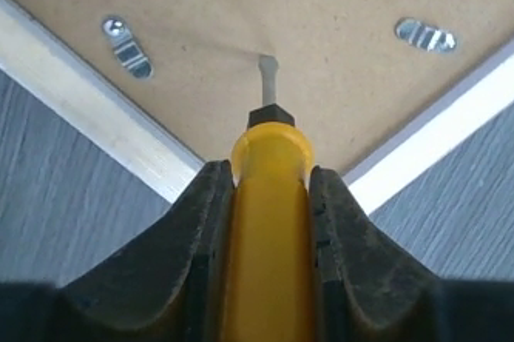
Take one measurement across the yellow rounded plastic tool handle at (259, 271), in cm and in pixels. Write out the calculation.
Actual span ≈ 1.1 cm
Endpoints: (224, 271), (312, 271)
Span in pixels = 312 − 224 = 88 px
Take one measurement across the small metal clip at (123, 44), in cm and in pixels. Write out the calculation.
Actual span ≈ 2.3 cm
Endpoints: (107, 17), (144, 77)
Span in pixels = √((144 − 107)² + (77 − 17)²) = 70 px
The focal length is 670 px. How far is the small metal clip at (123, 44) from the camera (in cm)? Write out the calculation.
Depth = focal length × actual span / span in pixels = 670 × 2.3 / 70 = 22.0 cm
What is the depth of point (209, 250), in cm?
9.3
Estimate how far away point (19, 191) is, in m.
0.243
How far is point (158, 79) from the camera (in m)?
0.222
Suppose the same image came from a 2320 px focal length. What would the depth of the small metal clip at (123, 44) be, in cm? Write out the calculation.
Depth = focal length × actual span / span in pixels = 2320 × 2.3 / 70 = 76.2 cm
